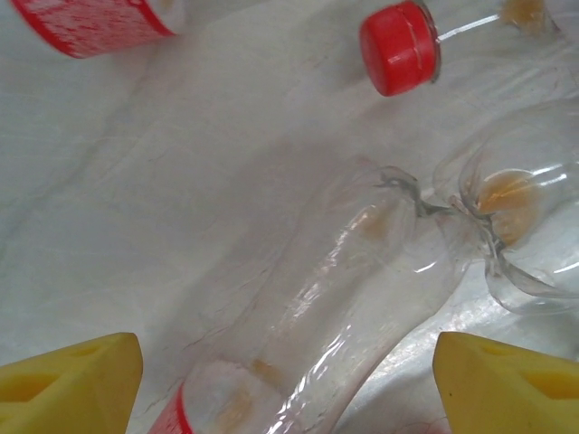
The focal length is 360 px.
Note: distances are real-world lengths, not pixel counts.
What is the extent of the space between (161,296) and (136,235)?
33 millimetres

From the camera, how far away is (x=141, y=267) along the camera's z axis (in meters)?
0.181

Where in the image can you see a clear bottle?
(344, 297)

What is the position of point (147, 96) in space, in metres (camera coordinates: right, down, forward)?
(-0.067, -0.060, 0.173)

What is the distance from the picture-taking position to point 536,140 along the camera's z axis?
153mm

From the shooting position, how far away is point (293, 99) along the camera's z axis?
166 millimetres

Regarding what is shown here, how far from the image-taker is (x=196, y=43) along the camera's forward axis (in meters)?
0.168

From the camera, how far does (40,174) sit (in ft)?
0.597

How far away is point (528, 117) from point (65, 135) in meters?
0.221

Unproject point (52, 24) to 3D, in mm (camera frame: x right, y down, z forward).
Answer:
(-84, -70, 127)

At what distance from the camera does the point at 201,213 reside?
17.5 cm

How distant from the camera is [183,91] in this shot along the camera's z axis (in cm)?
17.1

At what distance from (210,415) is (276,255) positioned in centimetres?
7.4

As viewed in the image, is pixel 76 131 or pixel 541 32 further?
pixel 76 131

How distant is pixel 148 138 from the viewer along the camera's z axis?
174 mm
